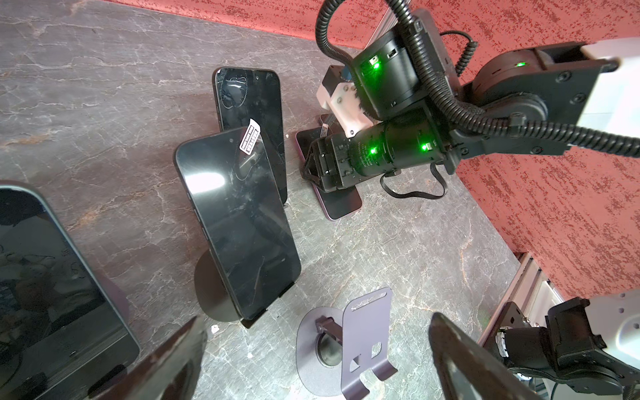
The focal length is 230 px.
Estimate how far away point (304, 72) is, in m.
0.513
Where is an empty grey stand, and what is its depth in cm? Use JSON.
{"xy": [363, 342], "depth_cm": 20.2}
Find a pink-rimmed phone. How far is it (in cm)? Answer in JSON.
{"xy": [341, 204], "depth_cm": 37.3}
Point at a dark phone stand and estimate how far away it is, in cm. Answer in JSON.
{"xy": [207, 287], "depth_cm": 23.9}
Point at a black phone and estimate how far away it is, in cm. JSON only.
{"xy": [238, 225], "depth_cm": 18.3}
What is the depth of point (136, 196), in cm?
25.0
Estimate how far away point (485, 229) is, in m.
0.546
